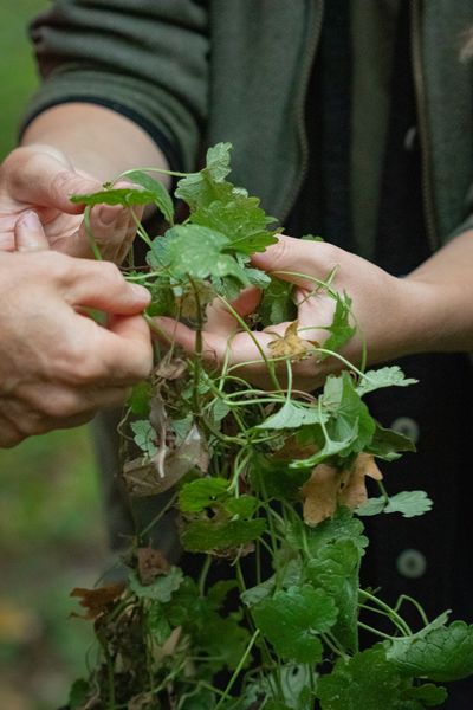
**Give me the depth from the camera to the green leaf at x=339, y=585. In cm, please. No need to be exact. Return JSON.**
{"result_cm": 104}

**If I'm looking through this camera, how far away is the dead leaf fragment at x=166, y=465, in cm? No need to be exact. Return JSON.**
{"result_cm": 108}

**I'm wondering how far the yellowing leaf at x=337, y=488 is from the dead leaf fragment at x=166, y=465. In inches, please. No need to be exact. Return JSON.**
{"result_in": 4}

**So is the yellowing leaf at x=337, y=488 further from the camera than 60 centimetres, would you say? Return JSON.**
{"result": true}

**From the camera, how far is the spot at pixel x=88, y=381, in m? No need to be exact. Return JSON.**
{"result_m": 1.04}

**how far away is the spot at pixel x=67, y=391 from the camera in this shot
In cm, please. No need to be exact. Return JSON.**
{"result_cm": 105}

